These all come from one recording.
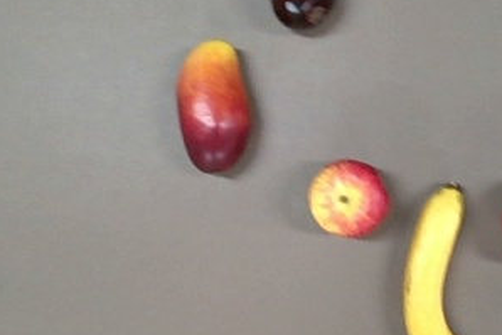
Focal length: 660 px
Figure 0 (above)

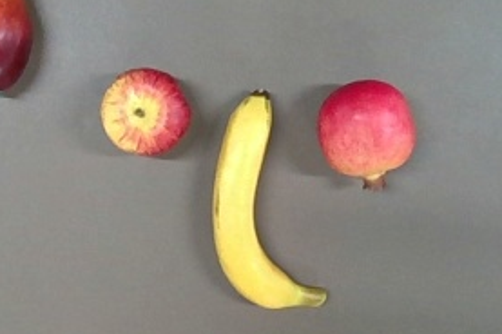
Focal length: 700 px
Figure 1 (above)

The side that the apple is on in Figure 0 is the right.
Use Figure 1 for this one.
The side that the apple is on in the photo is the left.
